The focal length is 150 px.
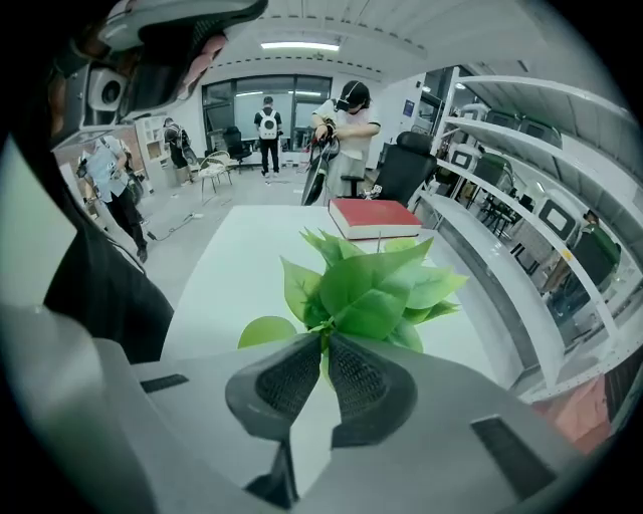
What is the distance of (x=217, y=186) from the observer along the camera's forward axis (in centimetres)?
264.1

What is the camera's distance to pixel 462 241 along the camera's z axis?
1452 mm

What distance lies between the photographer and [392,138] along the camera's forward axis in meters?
3.28

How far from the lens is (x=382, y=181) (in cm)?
127.0

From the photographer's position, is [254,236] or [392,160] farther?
[392,160]

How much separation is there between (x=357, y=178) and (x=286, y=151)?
3.77 meters

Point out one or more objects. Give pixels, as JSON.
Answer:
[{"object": "leaves", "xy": [373, 287]}]

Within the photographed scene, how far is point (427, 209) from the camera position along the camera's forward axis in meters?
1.96

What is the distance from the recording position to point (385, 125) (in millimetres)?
3048

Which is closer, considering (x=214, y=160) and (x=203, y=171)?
(x=203, y=171)

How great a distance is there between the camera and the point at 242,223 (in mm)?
402

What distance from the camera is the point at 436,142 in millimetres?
1023

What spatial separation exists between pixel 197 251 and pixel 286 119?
4.18 m

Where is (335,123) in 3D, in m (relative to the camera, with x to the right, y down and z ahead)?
(0.088, -1.155, 1.043)

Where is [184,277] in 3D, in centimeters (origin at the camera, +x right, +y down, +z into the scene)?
(-131.7, 18.0, 111.3)

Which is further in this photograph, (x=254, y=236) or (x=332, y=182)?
(x=332, y=182)

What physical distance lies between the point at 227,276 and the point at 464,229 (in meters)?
1.54

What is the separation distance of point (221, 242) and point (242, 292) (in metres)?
0.17
